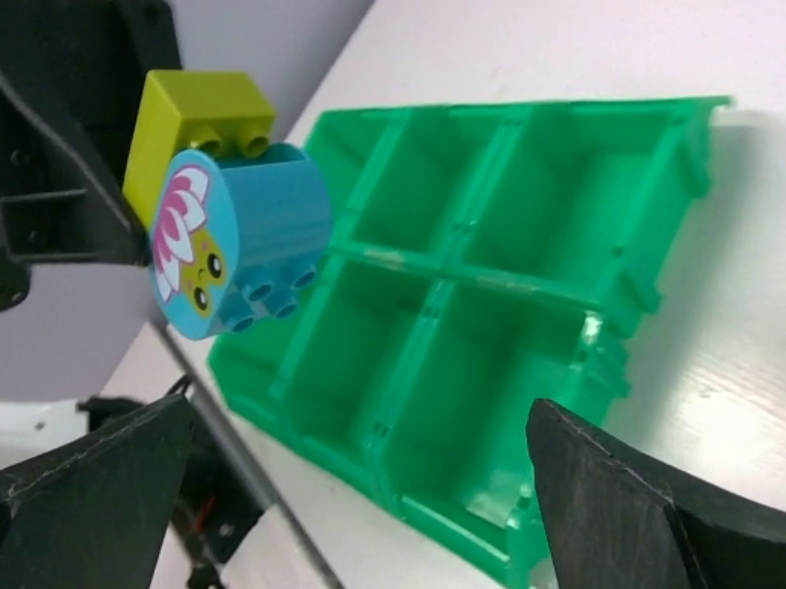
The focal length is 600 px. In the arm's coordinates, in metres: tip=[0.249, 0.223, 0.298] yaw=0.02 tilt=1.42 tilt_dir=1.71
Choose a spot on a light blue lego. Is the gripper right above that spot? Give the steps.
Light blue lego: at (261, 239)
Spot straight below the gripper: (674, 548)
Offset right in the picture ~ -0.011 m
Offset up in the picture ~ 0.041 m
Picture right, in the arm's axes = (cos(yaw), sin(yaw)) = (cos(0.02), sin(0.02)) = (1.000, 0.020)
Picture up, in the arm's axes = (-sin(yaw), cos(yaw)) = (-0.020, 1.000)
Move = offset right * picture right + offset up * picture up = -0.011 * (1.000, 0.020) + 0.041 * (-0.020, 1.000) = (-0.012, 0.041) m
New position = tip + move = (0.249, 0.223) + (-0.012, 0.041) = (0.237, 0.264) m
Length of the move = sqrt((-0.012)**2 + 0.041**2) = 0.043 m
Lined up (within 0.02 m)? 0.043 >= 0.02, so no
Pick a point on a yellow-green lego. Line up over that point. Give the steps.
Yellow-green lego: at (220, 114)
Spot straight below the gripper: (674, 548)
Offset right in the picture ~ -0.013 m
Offset up in the picture ~ 0.075 m
Picture right, in the arm's axes = (cos(yaw), sin(yaw)) = (cos(0.02), sin(0.02)) = (1.000, 0.020)
Picture up, in the arm's axes = (-sin(yaw), cos(yaw)) = (-0.020, 1.000)
Move = offset right * picture right + offset up * picture up = -0.013 * (1.000, 0.020) + 0.075 * (-0.020, 1.000) = (-0.014, 0.075) m
New position = tip + move = (0.249, 0.223) + (-0.014, 0.075) = (0.235, 0.298) m
Length of the move = sqrt((-0.014)**2 + 0.075**2) = 0.076 m
Lined up to begin with (within 0.02 m)? 0.076 >= 0.02, so no
